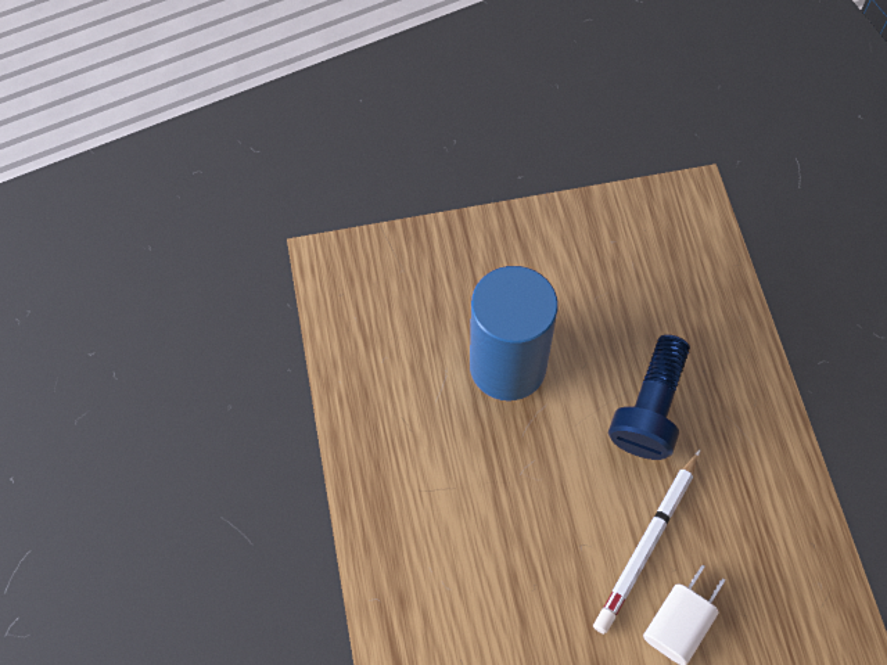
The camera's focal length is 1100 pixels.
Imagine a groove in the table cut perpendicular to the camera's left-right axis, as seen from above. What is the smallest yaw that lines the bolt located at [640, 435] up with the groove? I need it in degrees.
around 23°
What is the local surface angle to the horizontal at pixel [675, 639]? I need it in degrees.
around 0°
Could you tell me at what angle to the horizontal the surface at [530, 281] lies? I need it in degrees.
around 0°
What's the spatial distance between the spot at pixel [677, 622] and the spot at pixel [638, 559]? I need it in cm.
around 4.1 centimetres
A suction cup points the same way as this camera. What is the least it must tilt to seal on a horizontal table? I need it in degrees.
around 25°
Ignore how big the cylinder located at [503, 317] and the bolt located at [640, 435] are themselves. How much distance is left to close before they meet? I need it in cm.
around 4.7 centimetres
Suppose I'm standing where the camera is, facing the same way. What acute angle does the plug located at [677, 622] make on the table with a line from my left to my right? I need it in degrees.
around 54°
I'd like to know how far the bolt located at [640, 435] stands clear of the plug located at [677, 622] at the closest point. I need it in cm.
around 6.2 centimetres
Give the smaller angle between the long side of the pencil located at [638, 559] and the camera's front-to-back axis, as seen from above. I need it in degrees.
around 33°
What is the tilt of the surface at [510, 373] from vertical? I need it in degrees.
around 0°
